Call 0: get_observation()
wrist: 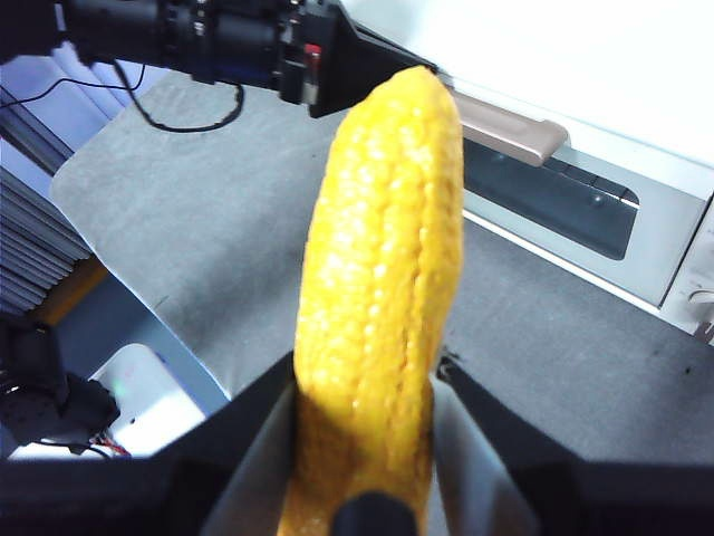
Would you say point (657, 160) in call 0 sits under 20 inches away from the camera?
Yes.

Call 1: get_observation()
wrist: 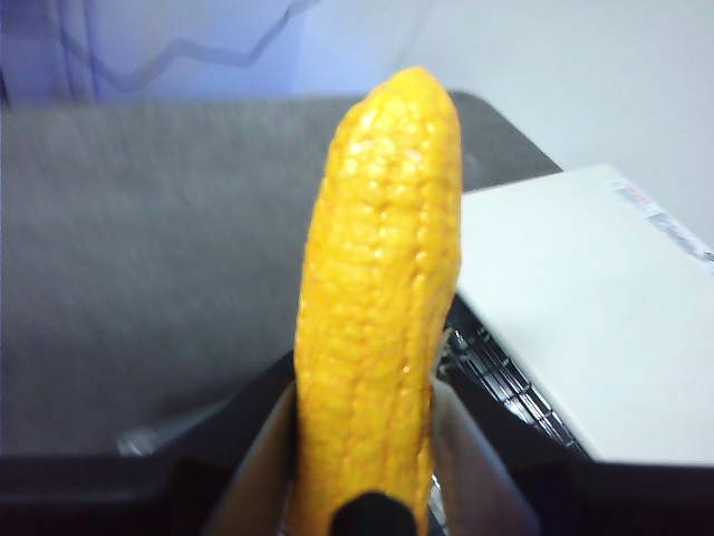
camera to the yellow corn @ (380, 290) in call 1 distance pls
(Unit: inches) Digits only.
3.9

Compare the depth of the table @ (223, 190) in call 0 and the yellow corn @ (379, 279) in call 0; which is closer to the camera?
yellow corn

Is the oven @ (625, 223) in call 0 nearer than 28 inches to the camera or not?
Yes.

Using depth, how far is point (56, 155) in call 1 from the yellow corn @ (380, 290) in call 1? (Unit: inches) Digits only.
21.2

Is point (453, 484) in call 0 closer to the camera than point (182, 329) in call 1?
Yes.

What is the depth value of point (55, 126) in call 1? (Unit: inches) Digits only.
21.5

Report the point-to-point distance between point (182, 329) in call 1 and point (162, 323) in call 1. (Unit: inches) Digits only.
0.7

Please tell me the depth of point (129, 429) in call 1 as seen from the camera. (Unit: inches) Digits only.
14.1

